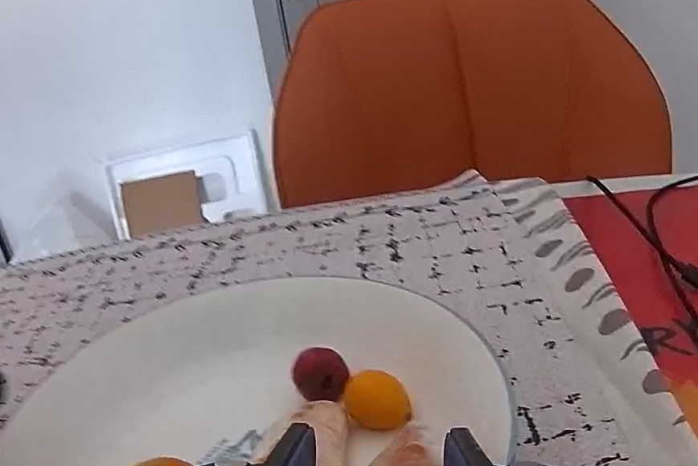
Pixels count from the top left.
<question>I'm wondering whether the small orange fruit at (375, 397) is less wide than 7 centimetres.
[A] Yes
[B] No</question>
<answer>[A] Yes</answer>
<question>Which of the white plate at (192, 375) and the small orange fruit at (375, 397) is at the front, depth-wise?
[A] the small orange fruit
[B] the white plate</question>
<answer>[A] the small orange fruit</answer>
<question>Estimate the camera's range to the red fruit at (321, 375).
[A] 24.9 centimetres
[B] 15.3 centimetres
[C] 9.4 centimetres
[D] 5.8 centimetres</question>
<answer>[A] 24.9 centimetres</answer>
